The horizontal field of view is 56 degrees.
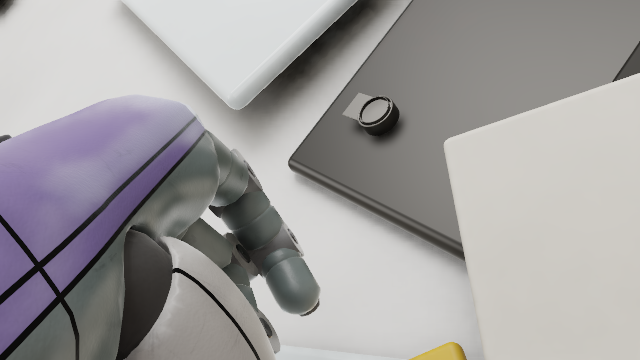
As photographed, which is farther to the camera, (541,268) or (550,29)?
(550,29)

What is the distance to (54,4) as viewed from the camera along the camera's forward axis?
70.5 centimetres

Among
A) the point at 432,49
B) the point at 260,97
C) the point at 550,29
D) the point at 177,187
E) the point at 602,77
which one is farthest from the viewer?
the point at 260,97

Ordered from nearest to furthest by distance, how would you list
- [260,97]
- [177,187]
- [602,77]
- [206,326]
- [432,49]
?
[206,326] → [177,187] → [602,77] → [432,49] → [260,97]

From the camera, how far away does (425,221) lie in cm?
23.3

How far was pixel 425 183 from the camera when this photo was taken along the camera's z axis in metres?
0.244

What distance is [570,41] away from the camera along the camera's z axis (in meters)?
0.243

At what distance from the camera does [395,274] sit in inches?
9.44

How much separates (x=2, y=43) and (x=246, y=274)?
0.696 meters

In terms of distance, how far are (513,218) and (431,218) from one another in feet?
0.155

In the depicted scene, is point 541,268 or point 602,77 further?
point 602,77

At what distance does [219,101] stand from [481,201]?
0.229 meters

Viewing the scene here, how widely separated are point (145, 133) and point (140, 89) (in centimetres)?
36.8

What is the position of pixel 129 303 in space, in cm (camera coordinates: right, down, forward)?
(-2.6, 1.7, 8.4)

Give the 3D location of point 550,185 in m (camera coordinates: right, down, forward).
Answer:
(0.071, 0.002, 0.186)

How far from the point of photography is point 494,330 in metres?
0.180

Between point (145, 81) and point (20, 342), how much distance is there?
0.421 m

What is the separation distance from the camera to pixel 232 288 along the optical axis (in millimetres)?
97

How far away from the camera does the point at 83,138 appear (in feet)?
0.316

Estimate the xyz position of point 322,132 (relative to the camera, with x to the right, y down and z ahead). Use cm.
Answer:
(0.1, -2.3, 29.7)

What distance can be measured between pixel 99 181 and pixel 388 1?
286 millimetres

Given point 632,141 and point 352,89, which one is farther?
point 352,89

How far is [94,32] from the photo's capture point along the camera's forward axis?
1.903 ft
